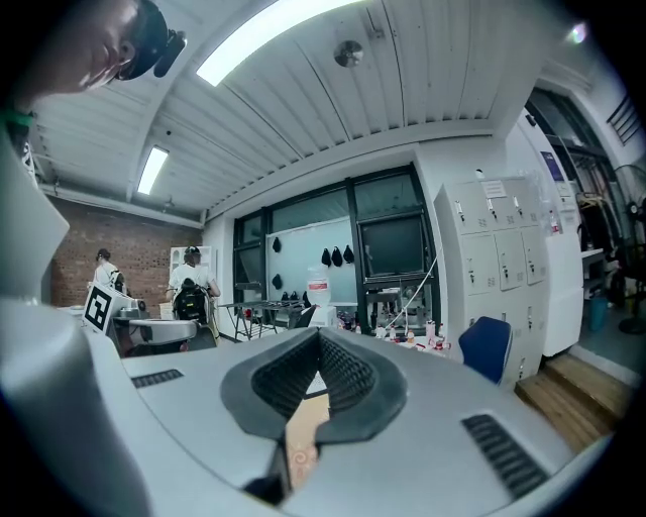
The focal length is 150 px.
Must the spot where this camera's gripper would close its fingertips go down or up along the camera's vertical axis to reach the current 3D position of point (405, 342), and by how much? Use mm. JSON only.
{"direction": "down", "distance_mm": 906}

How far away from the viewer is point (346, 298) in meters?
2.087

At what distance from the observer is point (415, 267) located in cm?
189.1

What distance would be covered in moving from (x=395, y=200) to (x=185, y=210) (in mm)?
4632

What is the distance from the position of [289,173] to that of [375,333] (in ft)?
8.513

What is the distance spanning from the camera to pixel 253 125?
1.403m

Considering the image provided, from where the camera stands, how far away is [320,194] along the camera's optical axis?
246.2cm

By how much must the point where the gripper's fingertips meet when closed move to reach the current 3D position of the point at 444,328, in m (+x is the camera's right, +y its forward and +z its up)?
(1.282, 1.126, -0.709)

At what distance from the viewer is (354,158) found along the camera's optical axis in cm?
183.0

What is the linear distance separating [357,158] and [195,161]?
238.6cm

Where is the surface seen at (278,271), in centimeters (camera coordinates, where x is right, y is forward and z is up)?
(-76.6, 266.2, -29.0)

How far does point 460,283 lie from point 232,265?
3.780 m

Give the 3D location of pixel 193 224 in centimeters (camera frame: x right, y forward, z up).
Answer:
(-317.8, 312.1, 75.3)

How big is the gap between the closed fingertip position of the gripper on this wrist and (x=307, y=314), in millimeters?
1045

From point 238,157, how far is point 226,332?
3.330 m

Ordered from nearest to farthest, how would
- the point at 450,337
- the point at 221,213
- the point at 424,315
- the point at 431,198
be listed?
the point at 450,337 < the point at 431,198 < the point at 424,315 < the point at 221,213

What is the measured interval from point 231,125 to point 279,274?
2310 millimetres

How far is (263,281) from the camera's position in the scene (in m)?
2.711

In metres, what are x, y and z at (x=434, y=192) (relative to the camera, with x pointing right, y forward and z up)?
(1.246, 1.383, 0.687)

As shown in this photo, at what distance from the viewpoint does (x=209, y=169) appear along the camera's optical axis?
1956mm

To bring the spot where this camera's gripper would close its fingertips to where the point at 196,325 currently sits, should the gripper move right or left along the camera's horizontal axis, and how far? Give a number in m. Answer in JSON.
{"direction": "left", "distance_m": 0.180}

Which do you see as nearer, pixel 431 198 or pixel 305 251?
pixel 431 198

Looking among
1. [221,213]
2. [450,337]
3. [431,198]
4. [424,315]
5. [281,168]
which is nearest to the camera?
[450,337]

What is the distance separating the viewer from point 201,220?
3.240m

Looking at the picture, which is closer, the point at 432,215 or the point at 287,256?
the point at 432,215

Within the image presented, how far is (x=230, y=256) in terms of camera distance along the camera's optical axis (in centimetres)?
313.4

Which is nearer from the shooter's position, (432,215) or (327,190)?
(432,215)
